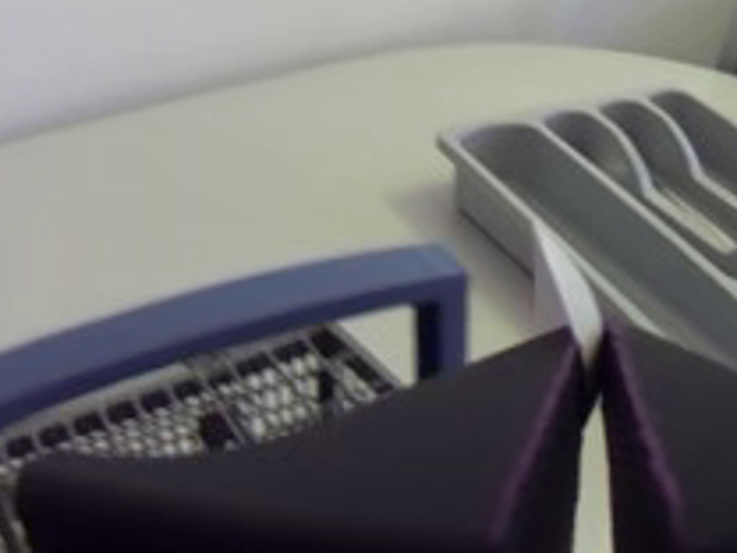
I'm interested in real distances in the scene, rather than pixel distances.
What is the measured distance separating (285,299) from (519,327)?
1.107 ft

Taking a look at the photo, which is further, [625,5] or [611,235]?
[625,5]

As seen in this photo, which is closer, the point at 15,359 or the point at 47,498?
the point at 47,498

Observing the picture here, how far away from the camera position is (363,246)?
57.7cm

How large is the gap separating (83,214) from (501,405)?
21.48 inches

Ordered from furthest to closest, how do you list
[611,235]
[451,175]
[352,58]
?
[352,58] → [451,175] → [611,235]

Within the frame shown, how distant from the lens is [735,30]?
35.67 inches

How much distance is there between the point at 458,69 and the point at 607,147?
0.237 meters

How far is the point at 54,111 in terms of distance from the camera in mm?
664

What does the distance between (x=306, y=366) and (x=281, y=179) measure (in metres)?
0.329

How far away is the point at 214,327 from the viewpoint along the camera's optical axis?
19.4 cm

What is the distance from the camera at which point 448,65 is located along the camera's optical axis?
82.1cm

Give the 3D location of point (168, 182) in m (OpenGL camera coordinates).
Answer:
(-0.158, 0.067, -0.612)

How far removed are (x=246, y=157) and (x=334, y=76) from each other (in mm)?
176

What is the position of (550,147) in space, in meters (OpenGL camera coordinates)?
(0.141, 0.100, -0.606)

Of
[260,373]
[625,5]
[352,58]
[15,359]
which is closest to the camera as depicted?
[15,359]

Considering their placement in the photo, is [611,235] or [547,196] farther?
[547,196]

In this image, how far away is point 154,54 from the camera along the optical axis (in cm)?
69.3

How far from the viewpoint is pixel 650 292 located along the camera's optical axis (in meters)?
0.548

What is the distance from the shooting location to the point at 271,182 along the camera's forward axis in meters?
0.627

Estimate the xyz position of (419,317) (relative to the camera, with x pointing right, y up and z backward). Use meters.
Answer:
(0.016, -0.013, -0.250)

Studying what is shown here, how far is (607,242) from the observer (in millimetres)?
575

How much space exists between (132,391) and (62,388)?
0.410 ft
